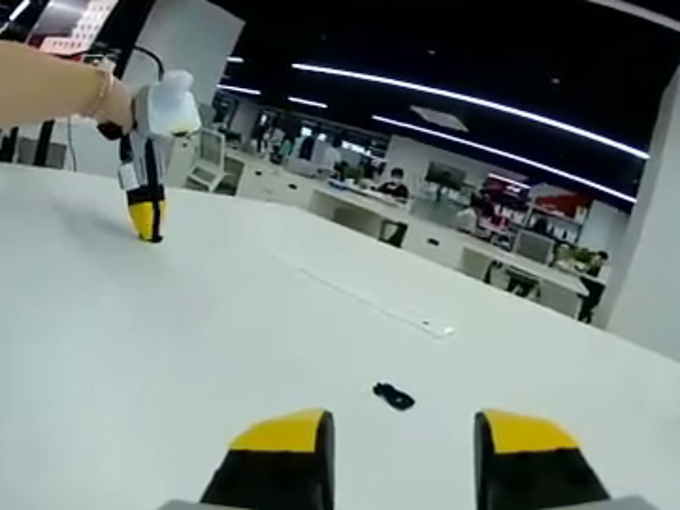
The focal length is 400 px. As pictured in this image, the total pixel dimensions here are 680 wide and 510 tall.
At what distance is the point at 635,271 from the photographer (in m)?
1.89

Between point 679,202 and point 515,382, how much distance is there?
2.30m

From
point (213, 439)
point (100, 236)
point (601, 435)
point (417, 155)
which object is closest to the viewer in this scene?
point (213, 439)

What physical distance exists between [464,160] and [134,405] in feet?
13.79

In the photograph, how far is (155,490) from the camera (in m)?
0.14

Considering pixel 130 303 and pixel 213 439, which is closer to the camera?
pixel 213 439

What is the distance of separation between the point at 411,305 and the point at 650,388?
0.42m

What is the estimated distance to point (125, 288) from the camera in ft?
1.04

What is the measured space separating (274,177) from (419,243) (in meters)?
1.23

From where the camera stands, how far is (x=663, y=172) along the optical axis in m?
1.77

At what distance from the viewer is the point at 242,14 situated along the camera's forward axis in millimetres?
4428

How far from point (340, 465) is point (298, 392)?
7.4 cm

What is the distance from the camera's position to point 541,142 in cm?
366.6

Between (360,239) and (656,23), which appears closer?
(360,239)

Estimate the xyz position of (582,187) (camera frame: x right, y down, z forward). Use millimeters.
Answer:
(2525, -712, 3554)

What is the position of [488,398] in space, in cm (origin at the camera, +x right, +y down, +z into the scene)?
(13.5, 13.6, 33.5)

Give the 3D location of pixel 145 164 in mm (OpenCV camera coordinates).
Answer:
(-236, -104, 428)

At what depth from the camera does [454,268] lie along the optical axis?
88.11 inches

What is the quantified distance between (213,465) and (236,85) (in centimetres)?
538.7

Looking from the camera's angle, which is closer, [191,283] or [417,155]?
[191,283]

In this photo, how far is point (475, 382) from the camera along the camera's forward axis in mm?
363

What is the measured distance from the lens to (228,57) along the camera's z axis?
470.1 centimetres

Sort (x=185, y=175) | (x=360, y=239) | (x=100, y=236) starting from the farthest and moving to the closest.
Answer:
(x=185, y=175) > (x=360, y=239) > (x=100, y=236)
